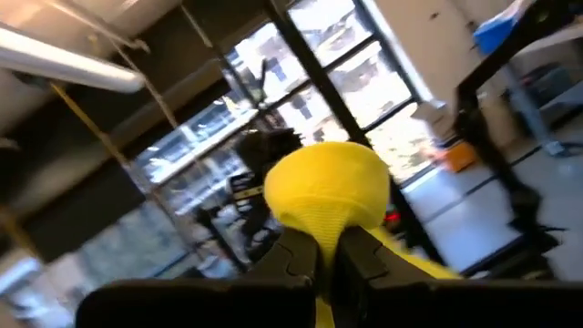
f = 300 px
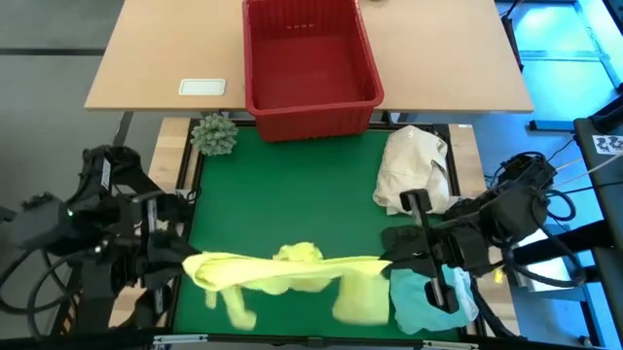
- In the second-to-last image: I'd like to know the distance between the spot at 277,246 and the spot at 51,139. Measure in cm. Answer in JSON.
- {"result_cm": 399}
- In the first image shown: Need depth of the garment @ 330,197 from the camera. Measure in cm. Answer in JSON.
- {"result_cm": 9}
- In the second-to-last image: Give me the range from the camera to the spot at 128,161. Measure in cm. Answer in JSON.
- {"result_cm": 322}
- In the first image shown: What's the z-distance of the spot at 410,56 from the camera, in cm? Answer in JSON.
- {"result_cm": 294}
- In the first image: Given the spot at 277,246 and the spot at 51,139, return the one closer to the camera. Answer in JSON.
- {"result": "spot at 277,246"}
